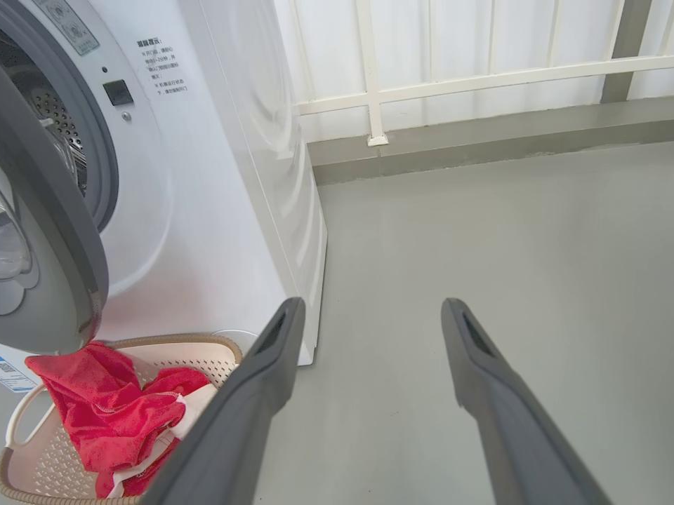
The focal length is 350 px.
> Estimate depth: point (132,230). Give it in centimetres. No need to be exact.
43
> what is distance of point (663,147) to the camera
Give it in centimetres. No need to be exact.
91
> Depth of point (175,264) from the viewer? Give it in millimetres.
442
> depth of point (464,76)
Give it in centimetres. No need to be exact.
107
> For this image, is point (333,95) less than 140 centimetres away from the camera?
yes
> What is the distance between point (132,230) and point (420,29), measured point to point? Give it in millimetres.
989
